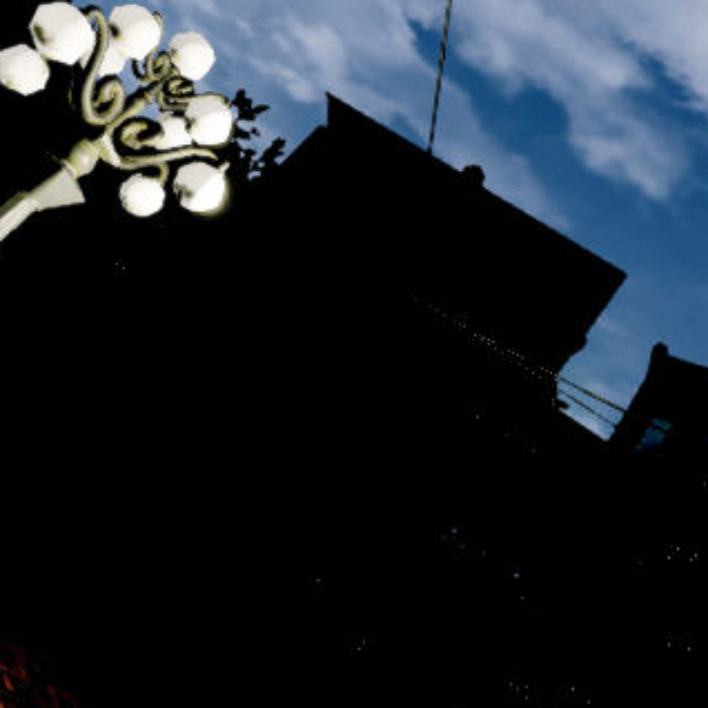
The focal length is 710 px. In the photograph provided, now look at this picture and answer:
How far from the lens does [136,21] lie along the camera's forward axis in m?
3.41

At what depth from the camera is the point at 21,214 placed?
11.7ft

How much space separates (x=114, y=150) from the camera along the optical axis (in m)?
3.72

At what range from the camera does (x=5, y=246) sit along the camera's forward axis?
22334 millimetres

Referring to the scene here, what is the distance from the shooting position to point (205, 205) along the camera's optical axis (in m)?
3.60

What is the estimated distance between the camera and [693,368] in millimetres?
21530

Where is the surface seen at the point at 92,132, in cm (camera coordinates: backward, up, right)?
(-363, 113, -129)

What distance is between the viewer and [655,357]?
22.3m

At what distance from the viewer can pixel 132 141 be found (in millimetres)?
3966

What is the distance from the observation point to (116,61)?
3.93 m
